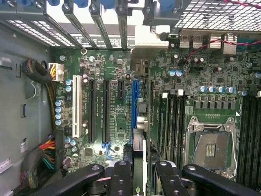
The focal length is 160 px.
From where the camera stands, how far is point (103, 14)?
12.5 cm

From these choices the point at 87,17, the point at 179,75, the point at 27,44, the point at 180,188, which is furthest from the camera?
the point at 179,75

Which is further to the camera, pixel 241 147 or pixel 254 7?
pixel 241 147

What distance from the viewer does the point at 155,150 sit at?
138 millimetres

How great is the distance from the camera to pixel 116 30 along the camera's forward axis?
0.16 meters

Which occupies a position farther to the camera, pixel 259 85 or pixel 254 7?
pixel 259 85

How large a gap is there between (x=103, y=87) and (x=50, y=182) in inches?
5.18

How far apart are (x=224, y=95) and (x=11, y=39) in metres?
0.27

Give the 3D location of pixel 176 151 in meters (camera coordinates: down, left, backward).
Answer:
(0.077, -0.069, -0.239)

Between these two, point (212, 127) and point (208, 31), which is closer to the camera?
point (208, 31)

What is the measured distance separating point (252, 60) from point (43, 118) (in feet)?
1.00

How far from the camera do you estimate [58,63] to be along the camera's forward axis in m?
0.23

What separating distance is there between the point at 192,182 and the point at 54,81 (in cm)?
20.4

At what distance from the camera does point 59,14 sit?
0.13 meters

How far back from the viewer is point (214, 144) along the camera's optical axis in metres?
0.24

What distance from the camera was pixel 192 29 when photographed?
193 millimetres

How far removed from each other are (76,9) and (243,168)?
29.9 cm

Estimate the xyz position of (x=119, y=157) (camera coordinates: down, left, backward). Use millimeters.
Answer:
(85, 16, -238)

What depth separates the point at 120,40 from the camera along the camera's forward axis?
19.0cm

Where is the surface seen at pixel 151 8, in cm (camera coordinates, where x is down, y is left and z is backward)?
(-6.8, -1.6, -11.9)

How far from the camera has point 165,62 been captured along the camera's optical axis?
230 millimetres

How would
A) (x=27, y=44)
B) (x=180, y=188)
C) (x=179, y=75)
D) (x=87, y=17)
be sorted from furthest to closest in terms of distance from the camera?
(x=179, y=75) > (x=27, y=44) > (x=87, y=17) > (x=180, y=188)

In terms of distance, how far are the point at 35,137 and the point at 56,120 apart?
0.03 m
